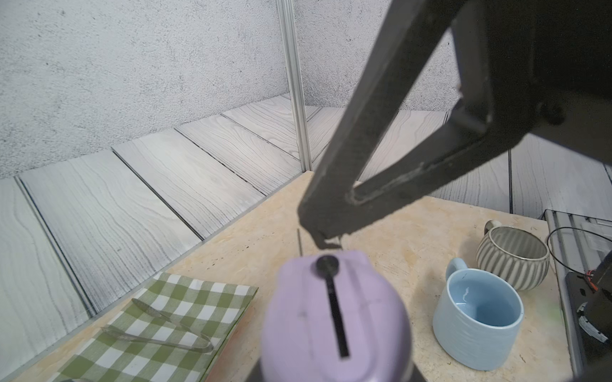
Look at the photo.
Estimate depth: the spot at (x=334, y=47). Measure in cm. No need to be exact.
69 centimeters.
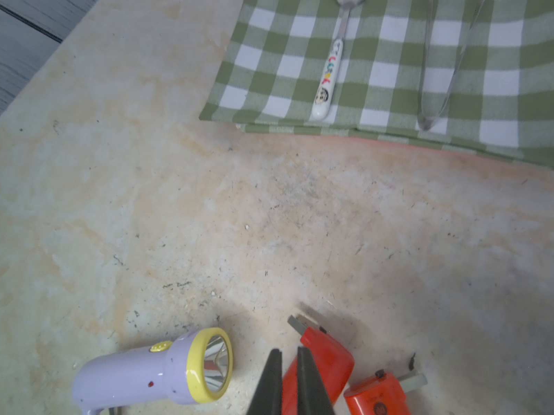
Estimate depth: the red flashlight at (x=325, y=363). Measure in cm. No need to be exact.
14 centimeters.
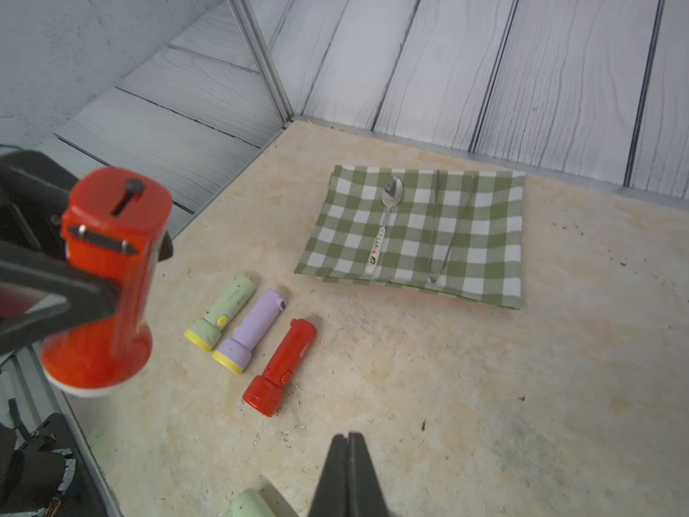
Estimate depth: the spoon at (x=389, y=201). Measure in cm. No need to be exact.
48 centimeters.
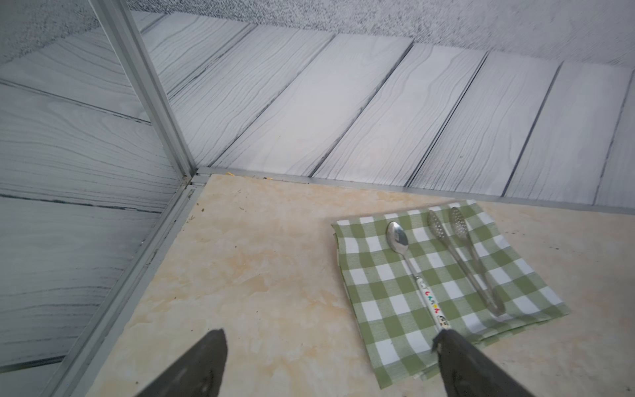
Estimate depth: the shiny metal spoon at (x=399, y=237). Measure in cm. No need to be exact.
38 centimeters.
